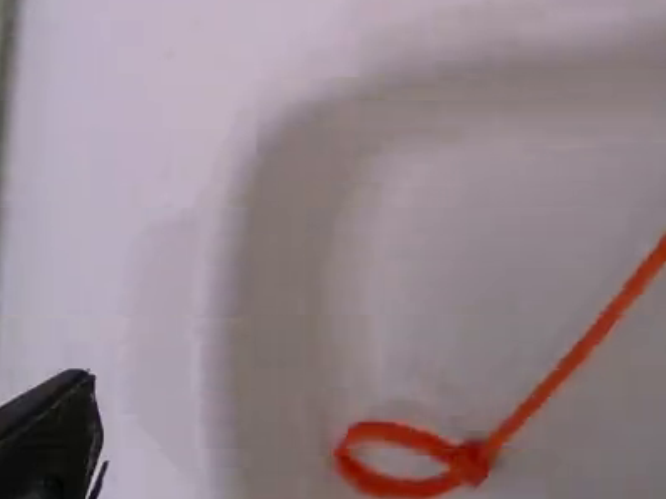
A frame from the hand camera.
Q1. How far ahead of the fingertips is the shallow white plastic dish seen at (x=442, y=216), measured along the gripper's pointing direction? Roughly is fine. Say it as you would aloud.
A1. Nine centimetres

